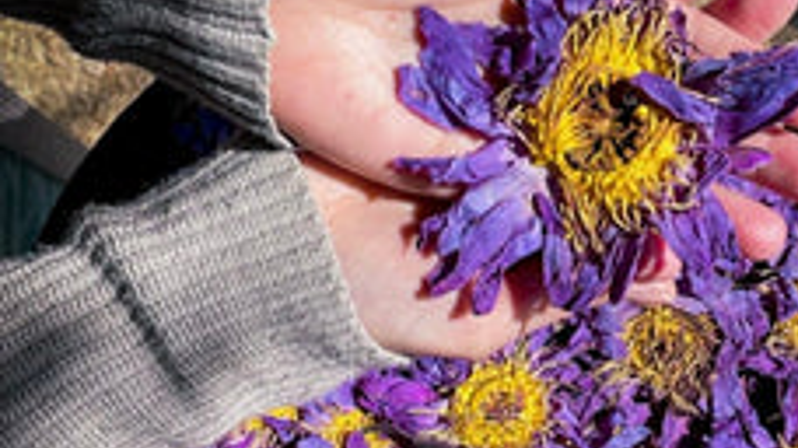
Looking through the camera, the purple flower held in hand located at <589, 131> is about 0.687 m away.
